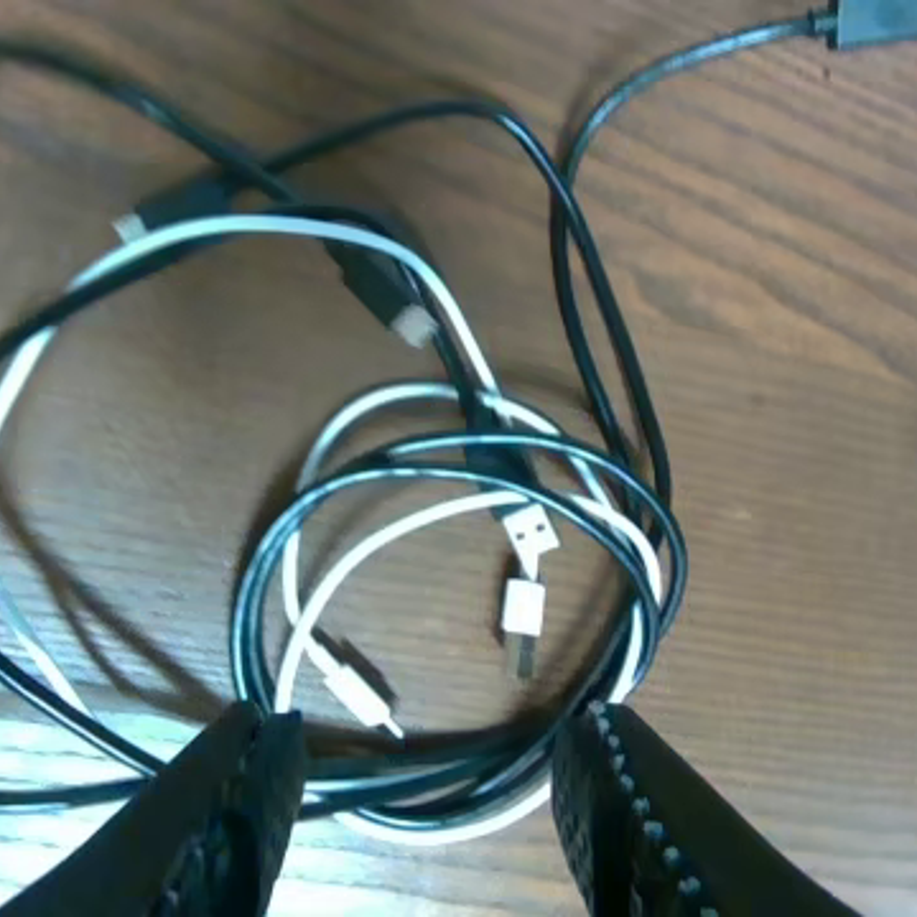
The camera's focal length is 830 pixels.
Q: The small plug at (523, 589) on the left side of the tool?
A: No
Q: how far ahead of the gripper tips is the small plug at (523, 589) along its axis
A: 12.3cm
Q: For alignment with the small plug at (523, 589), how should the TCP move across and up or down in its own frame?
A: 2.6cm to the right, then 6.3cm down
